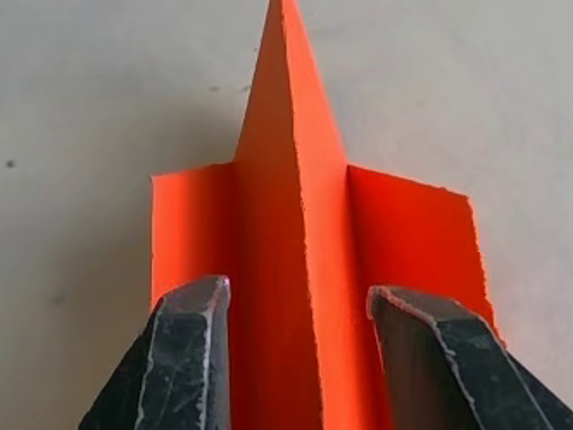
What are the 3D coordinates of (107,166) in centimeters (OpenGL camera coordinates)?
(-5.0, 1.3, -18.7)

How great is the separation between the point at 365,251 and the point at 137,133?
0.079m

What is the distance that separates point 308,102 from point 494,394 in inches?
3.74

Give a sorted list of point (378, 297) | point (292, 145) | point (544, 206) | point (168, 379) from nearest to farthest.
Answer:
point (168, 379) < point (378, 297) < point (292, 145) < point (544, 206)

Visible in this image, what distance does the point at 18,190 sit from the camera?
0.181 meters

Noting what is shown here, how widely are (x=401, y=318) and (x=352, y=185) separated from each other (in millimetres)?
79

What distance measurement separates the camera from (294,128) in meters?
0.140

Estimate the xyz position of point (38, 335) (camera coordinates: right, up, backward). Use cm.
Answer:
(-5.7, -2.8, -15.4)

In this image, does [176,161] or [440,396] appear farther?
[176,161]

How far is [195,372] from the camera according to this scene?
0.229 feet

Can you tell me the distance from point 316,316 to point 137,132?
0.336 ft

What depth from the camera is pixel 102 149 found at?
19.1cm

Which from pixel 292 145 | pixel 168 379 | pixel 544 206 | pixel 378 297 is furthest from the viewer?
pixel 544 206

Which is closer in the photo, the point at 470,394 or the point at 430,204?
the point at 470,394

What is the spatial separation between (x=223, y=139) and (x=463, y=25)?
0.092 metres

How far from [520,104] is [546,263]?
0.186ft

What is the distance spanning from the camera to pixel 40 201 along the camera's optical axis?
0.179 meters

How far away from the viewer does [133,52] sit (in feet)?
0.711

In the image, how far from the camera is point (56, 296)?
161 mm

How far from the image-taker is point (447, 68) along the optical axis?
0.212 metres

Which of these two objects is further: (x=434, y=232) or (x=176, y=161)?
(x=176, y=161)

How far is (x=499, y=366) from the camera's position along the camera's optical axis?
73 millimetres

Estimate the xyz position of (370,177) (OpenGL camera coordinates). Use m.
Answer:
(0.020, 0.009, -0.162)
